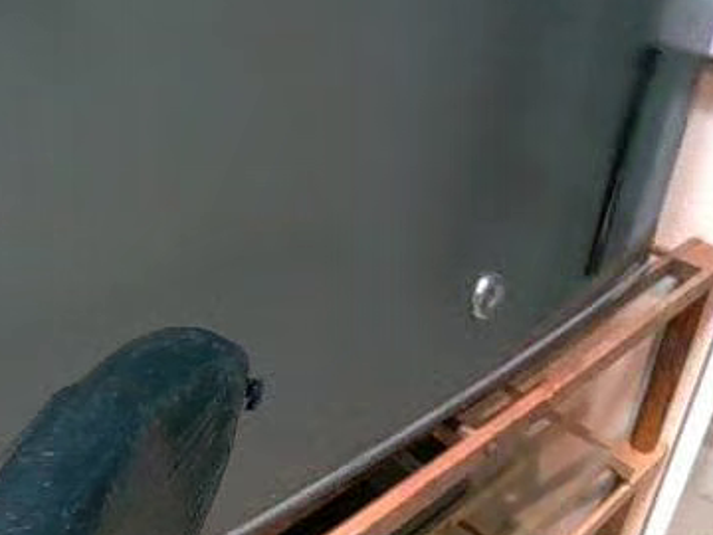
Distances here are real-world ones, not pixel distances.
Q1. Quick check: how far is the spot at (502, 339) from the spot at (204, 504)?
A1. 11.3 inches.

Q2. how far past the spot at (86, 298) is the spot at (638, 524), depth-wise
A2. 18.4 inches.

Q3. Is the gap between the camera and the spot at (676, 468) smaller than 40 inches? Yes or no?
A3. Yes.

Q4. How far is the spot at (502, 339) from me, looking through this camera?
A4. 14.5 inches.

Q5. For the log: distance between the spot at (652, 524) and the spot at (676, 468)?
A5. 2.5 inches.

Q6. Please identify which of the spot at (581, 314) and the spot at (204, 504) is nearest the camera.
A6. The spot at (204, 504).

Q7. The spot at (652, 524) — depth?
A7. 26.4 inches.

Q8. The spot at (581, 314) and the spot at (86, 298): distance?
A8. 11.7 inches.

